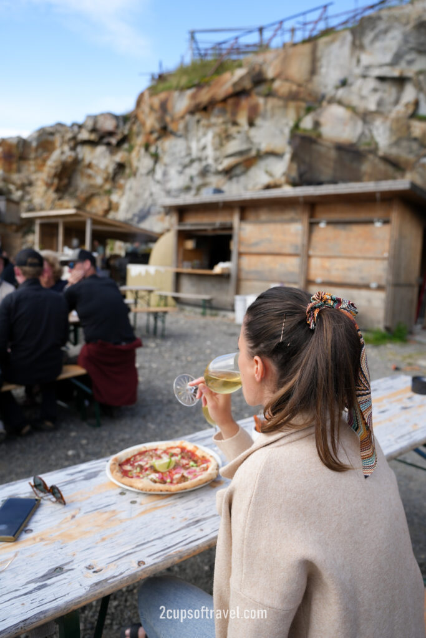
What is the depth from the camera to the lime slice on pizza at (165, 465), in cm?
201.6
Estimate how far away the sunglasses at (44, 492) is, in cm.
179.5
